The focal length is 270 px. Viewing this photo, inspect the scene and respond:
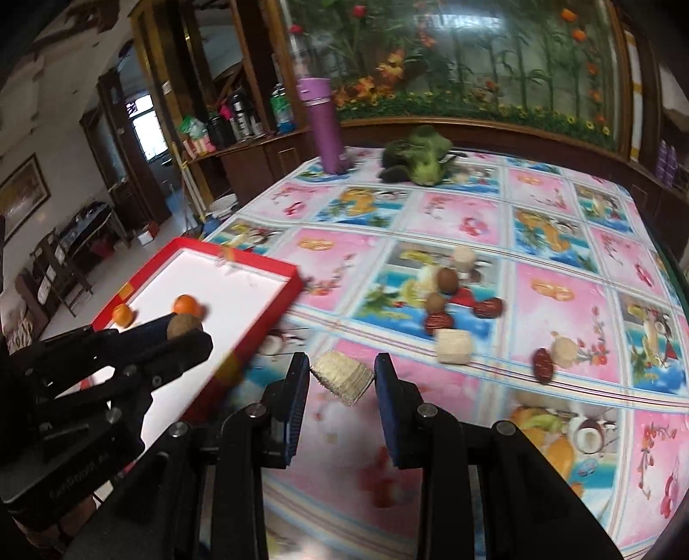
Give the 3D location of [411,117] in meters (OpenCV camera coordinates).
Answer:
(0.322, -0.805, 1.006)

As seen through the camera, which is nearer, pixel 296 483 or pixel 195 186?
pixel 296 483

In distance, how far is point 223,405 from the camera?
18.8 cm

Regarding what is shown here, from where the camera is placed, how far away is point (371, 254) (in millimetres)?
294

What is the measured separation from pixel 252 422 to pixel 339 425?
111 mm

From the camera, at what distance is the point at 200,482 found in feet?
0.186

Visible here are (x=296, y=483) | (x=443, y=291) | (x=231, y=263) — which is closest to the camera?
(x=296, y=483)

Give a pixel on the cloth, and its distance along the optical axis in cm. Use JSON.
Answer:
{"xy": [556, 297], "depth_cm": 19.6}

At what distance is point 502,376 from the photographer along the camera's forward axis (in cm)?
16.3

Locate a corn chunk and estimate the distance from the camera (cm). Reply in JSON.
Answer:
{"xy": [342, 377], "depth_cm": 10.7}

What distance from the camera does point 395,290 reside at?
0.815ft

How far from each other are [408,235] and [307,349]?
18.2cm

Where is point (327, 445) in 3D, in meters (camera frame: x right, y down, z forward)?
(-0.009, 0.102, 0.156)

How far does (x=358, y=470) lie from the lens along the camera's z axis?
140mm

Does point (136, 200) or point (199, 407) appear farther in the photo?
point (136, 200)

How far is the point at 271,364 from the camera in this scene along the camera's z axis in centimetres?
21.2

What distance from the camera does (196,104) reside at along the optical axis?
4.669ft

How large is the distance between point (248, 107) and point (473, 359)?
1.892m

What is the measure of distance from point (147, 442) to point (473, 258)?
35.2cm
